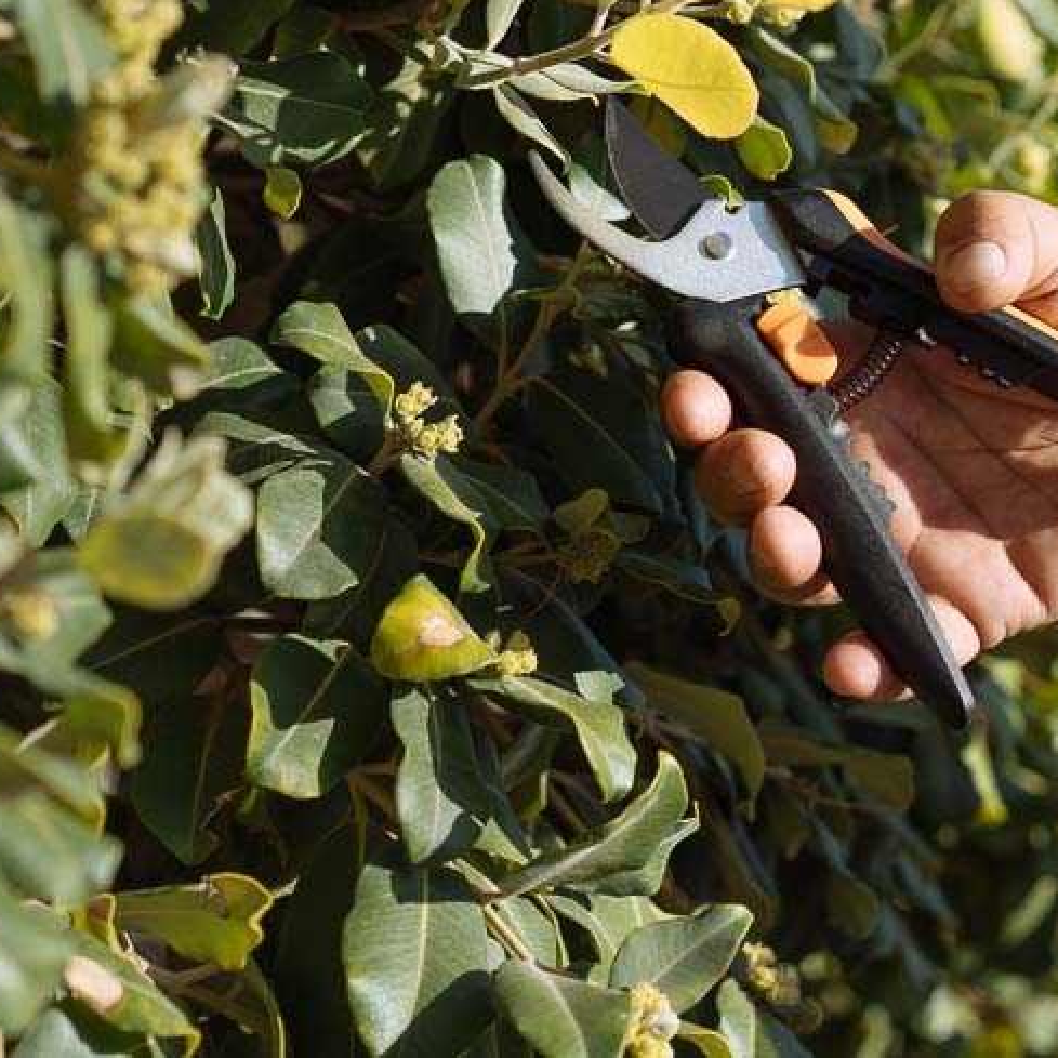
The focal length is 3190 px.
Estimate the real-world distance between the curved metal blade seen at x=691, y=247 and the cluster of buds seen at x=148, y=122.
=> Close to 22.3 centimeters.
For a two-finger grasp, how wide is the curved metal blade seen at x=691, y=247?
=> I'd say 2.4 centimeters.
Say how far the pruning shears seen at x=810, y=373 is from the shear handle grip seen at x=987, y=334.
=> Just about 4.9 centimeters.
what is distance of the cluster of buds seen at x=148, y=122 to the camera
=> 62.1 centimeters or so.
